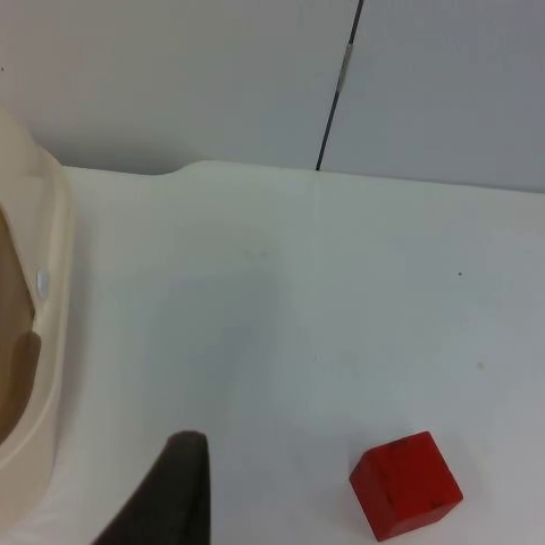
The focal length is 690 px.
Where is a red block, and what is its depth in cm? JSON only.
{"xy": [404, 483], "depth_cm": 45.4}
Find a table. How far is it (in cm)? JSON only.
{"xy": [333, 294], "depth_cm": 60.7}
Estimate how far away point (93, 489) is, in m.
0.49
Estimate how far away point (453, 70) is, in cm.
58.8
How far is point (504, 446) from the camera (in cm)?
53.5
